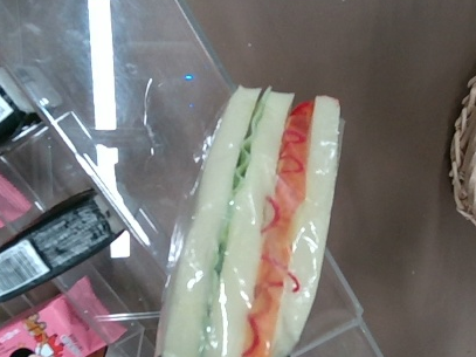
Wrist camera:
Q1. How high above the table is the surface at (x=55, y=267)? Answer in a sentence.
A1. It's 5.7 inches up.

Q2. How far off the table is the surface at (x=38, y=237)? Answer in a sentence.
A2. It's 5.6 inches up.

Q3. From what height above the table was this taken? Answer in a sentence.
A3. The camera is at 13.9 inches.

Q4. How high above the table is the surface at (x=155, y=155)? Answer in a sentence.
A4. Its height is 5.7 inches.

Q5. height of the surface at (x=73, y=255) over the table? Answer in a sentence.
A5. Its height is 5.7 inches.

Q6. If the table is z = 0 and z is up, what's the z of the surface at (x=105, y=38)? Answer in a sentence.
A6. Its height is 5.8 inches.

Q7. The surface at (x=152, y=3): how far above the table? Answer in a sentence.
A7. Its height is 5.8 inches.

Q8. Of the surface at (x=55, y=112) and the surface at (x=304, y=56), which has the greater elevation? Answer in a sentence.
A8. It's the surface at (x=55, y=112).

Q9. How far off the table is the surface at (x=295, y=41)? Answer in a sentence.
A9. Its height is 0.0 inches.

